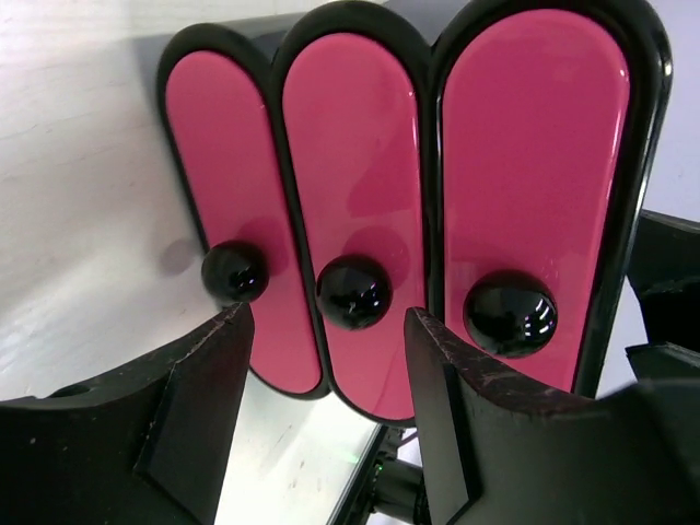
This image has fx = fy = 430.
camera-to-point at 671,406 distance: 3 cm.
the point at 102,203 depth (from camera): 17 cm.
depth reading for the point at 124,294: 18 cm.
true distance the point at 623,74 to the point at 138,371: 14 cm.
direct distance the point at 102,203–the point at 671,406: 18 cm.
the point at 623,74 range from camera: 11 cm.
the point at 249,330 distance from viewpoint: 15 cm.
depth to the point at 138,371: 9 cm.
